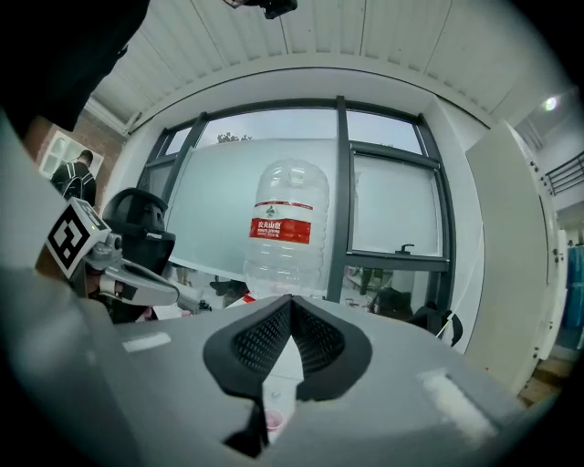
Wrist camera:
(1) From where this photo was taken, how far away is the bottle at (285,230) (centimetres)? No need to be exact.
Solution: About 32 centimeters.
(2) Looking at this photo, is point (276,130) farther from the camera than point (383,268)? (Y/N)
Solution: Y.
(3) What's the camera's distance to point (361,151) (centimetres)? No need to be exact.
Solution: Estimated at 88 centimeters.
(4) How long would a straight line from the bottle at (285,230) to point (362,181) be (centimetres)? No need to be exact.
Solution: They're about 84 centimeters apart.
